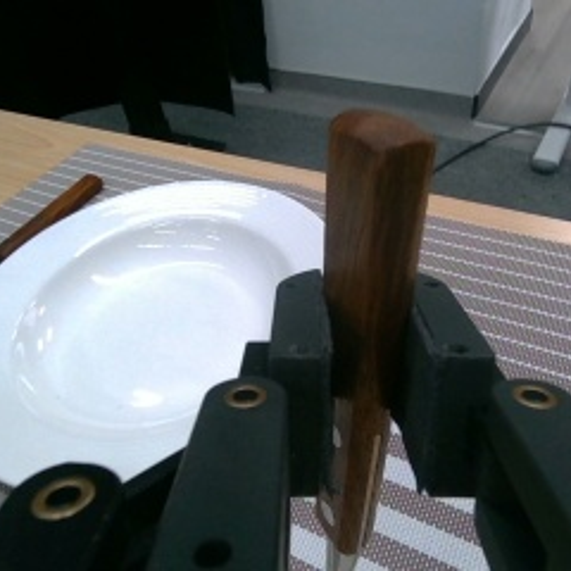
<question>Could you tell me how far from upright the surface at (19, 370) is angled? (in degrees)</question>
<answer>47</answer>
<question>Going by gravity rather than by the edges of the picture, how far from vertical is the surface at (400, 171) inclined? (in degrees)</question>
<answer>17</answer>
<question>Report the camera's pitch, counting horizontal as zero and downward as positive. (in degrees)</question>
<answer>44</answer>
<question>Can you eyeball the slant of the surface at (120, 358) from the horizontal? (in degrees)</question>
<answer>1</answer>
